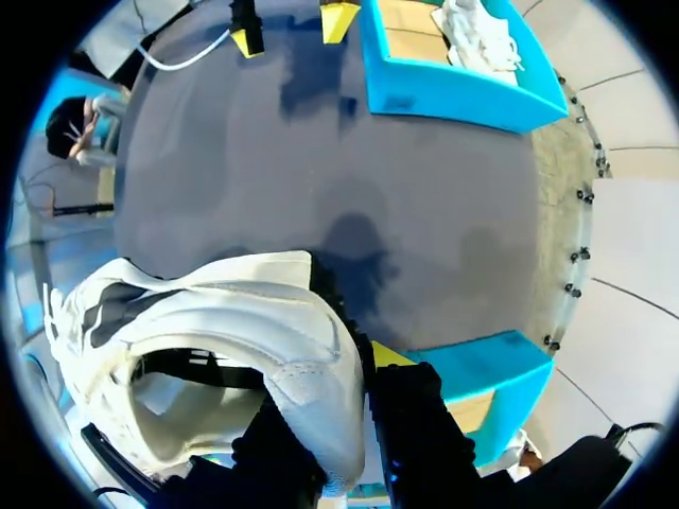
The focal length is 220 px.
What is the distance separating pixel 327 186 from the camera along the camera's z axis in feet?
1.034

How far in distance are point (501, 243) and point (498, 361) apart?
207 mm

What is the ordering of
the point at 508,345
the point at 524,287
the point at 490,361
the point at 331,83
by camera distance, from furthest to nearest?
the point at 524,287 > the point at 508,345 > the point at 490,361 > the point at 331,83

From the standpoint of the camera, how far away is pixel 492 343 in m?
0.350

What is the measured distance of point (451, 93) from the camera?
208 mm

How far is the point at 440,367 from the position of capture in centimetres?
31.5

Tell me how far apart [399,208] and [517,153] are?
271mm

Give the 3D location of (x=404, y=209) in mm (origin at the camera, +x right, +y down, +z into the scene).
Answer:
(75, -77, 324)

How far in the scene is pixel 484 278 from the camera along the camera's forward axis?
0.350 meters

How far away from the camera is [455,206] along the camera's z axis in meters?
0.324

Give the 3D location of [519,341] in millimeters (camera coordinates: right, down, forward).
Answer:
(320, 158, 328)

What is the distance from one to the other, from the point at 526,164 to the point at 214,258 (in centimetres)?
60.1

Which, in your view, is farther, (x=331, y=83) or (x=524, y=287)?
(x=524, y=287)

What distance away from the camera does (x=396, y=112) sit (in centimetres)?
28.4

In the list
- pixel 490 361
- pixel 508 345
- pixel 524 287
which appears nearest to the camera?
pixel 490 361

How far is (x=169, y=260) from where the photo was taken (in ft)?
1.079

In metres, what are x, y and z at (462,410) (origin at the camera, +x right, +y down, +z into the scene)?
(0.267, 0.374, 0.417)

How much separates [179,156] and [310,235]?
1.019ft

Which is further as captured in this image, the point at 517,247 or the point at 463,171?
the point at 517,247

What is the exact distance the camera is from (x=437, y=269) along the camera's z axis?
34.5 centimetres

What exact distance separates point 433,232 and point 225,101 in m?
0.435

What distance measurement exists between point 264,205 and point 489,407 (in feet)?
2.279
